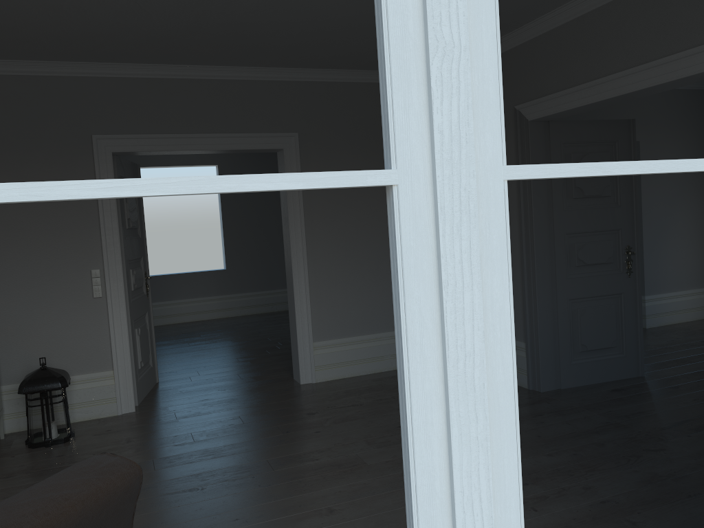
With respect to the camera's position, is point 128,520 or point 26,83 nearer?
point 128,520

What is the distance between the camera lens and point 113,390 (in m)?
4.80

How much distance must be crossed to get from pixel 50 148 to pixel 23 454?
221 cm

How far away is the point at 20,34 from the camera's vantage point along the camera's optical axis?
3894 millimetres

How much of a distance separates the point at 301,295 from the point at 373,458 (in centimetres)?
203

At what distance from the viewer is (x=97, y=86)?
472 centimetres

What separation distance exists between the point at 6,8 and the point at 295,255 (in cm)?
275

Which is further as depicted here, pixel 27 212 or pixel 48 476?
pixel 27 212

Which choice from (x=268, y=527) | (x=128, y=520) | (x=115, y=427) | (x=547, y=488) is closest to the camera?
(x=128, y=520)

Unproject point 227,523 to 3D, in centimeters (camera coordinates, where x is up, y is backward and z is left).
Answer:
(-127, -293, 60)

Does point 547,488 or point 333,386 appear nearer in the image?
point 547,488

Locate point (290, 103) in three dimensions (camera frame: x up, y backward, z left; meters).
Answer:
(1.35, -5.28, 0.53)

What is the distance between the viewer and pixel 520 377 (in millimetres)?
4887

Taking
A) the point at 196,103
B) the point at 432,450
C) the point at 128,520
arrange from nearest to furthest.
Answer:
the point at 432,450, the point at 128,520, the point at 196,103

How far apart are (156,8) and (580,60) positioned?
2.71 meters

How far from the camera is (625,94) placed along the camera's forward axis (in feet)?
12.2

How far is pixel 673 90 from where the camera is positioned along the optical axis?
6.86 meters

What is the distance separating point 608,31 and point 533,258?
166 cm

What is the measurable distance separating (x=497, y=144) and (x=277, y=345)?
665cm

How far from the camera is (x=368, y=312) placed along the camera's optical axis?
221 inches

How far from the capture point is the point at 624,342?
16.0ft

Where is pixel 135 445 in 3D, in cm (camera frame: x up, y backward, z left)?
(-125, -410, 146)

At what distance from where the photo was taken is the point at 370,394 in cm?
494
